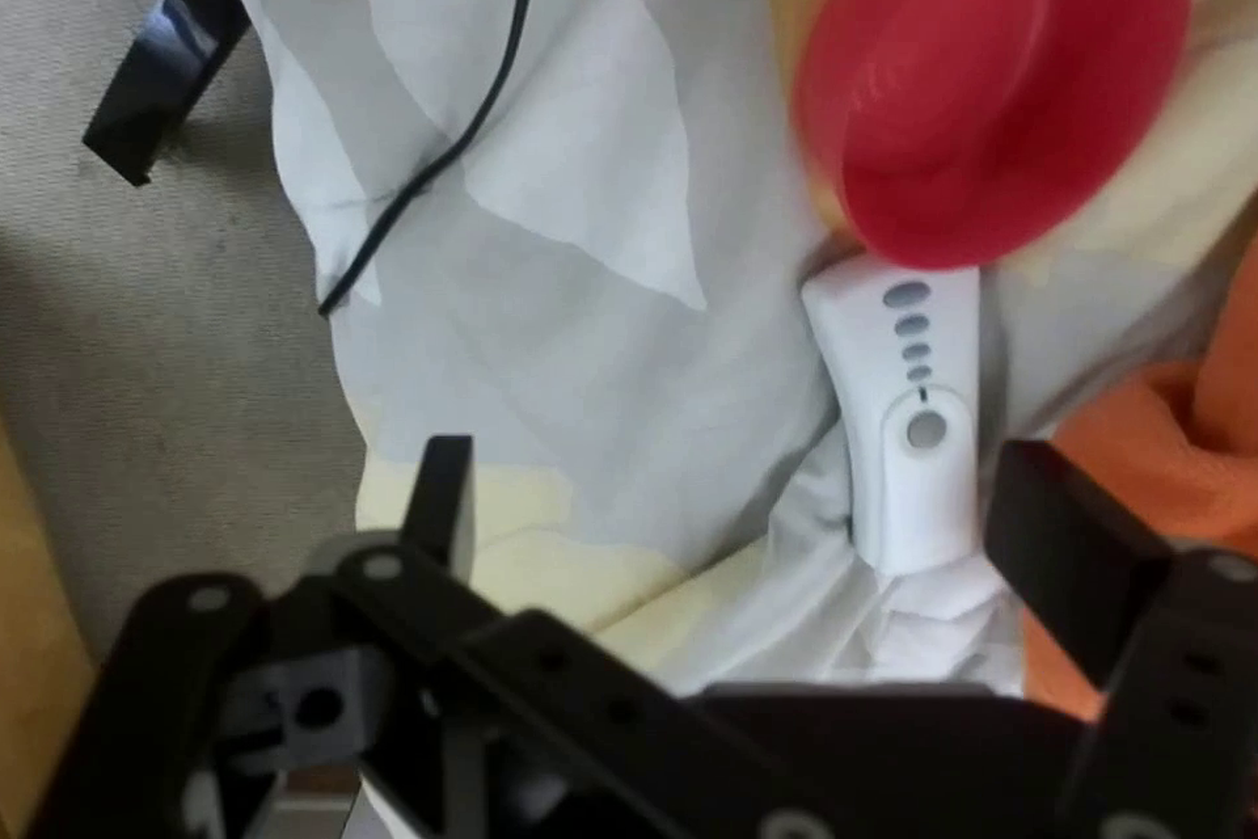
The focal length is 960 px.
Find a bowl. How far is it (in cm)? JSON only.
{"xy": [995, 80], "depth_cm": 33.4}
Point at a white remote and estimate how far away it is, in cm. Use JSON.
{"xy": [915, 420], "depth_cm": 35.6}
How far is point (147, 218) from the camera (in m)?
1.160
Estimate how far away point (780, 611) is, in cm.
39.2
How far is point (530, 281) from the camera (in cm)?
36.5
